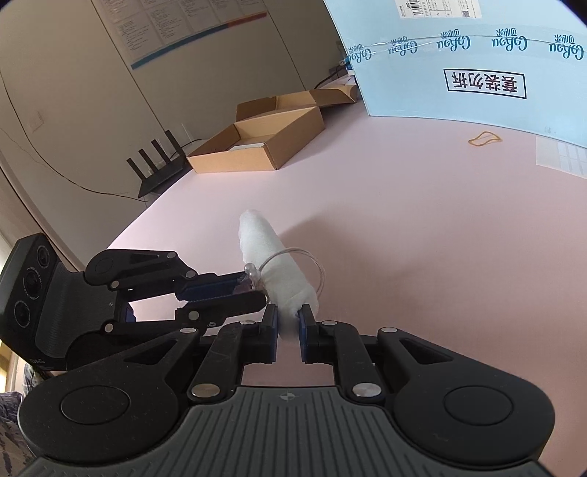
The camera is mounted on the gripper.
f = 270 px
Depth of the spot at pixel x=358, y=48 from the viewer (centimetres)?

36.5cm

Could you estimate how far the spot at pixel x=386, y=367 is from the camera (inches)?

2.9in

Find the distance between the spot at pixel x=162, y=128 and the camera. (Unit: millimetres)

1412mm

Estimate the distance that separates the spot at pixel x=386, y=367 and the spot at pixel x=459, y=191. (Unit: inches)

9.2in

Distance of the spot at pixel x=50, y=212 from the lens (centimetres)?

108.0cm

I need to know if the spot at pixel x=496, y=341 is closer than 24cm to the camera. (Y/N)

Y

